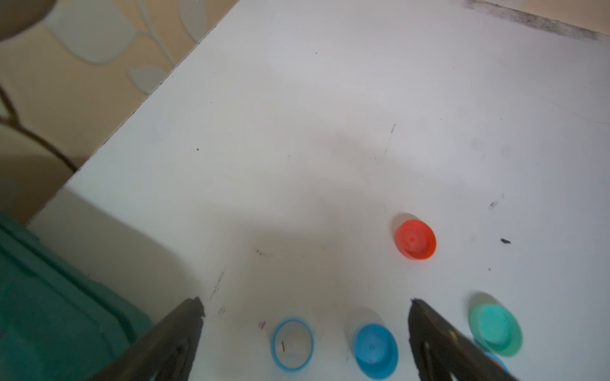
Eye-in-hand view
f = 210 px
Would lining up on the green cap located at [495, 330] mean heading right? yes
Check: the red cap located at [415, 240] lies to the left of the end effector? no
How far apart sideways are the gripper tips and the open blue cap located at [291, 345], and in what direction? left 7 millimeters
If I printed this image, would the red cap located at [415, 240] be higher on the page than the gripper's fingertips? yes
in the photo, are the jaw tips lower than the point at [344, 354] no
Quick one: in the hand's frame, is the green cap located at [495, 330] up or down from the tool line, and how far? down 49 millimeters
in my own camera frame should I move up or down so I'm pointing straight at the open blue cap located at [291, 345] down
